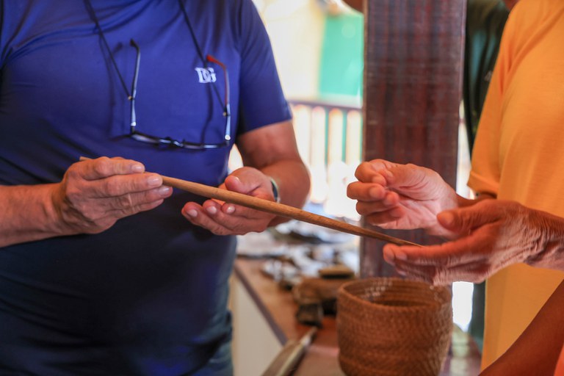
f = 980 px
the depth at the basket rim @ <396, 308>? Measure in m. 1.451
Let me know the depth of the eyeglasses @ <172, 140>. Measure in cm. 147.3
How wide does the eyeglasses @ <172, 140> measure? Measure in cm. 14.5
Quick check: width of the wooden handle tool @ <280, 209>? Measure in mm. 15
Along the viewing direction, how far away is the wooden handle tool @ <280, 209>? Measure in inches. 49.6
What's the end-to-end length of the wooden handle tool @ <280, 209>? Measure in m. 0.448
